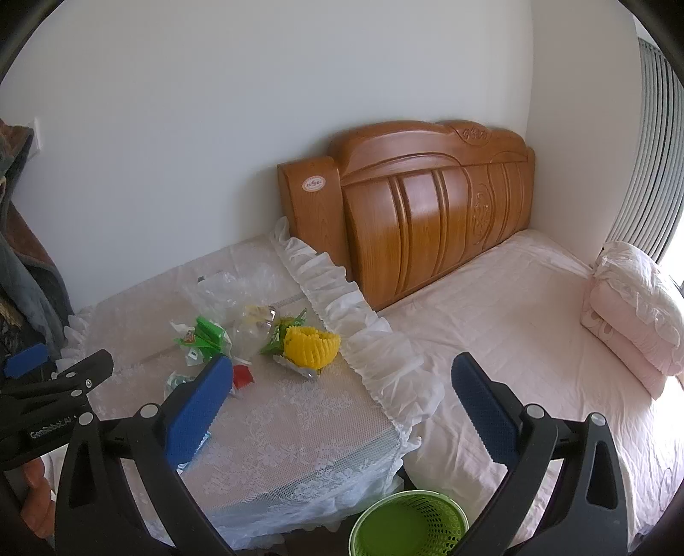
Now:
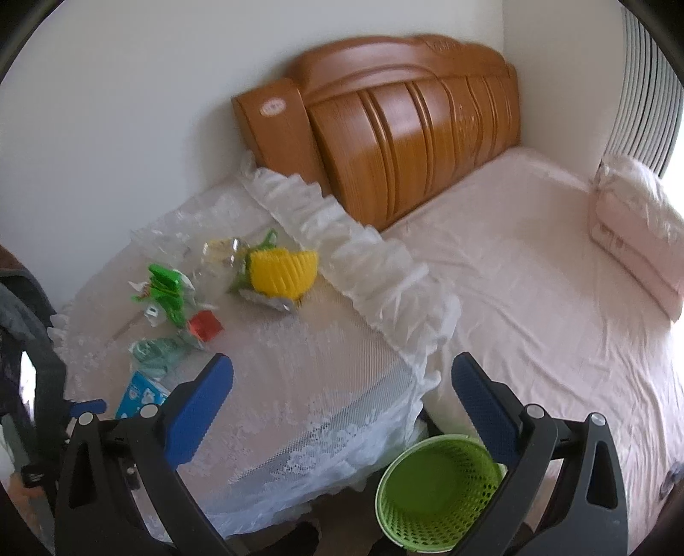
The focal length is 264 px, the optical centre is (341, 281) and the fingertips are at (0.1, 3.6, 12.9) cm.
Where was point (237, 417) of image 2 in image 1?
[258, 452]
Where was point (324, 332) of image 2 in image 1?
[337, 398]
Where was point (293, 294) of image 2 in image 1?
[318, 367]
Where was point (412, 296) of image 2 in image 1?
[408, 380]
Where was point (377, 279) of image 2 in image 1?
[383, 363]
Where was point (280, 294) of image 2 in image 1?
[308, 366]
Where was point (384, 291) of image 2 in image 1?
[387, 375]
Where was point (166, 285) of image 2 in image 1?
[210, 337]
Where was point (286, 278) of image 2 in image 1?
[315, 355]
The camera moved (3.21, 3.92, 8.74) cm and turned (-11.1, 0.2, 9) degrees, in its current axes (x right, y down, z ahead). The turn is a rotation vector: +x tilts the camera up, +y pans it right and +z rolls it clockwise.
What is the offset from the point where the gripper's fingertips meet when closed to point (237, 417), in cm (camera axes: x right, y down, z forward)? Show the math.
Same point in image 1: (258, 452)
Lens distortion: too large to triangulate
Estimated depth: about 23.9 cm
Right of the camera: about -11.1 cm
Down from the camera: about 14.4 cm
Offset = (right, down, depth) - fingertips = (-11.1, 14.4, 23.9) - (0.1, 3.6, 12.9) = (-11.2, 10.8, 11.0) cm
Between the fingers? no
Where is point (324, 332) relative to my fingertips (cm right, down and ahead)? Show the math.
Same point in image 1: (337, 398)
Lens distortion: small
Corrected for the turn = (337, 398) rotated by (11.1, -0.2, -9) degrees = (350, 340)
Shift in x = 350 - 324 = 26 px
Pixels from centre = 350 - 341 = 9 px
Depth = (focal length * move right - pixels from centre * move ahead) / shift = (264 * 3.21 - 9 * 8.74) / 26 = (847.44 - 78.66) / 26 = 768.78 / 26 = 29.6 cm
Right of the camera = (x - centre x) * depth / focal length = (324 - 341) * 29.6 / 264 = -1.9 cm
Down from the camera = (y - centre y) * depth / focal length = (332 - 281) * 29.6 / 264 = 5.7 cm
Offset = (right, down, depth) - fingertips = (-1.9, 5.7, 29.6) - (0.1, 3.6, 12.9) = (-2.0, 2.1, 16.7) cm
Between the fingers? no
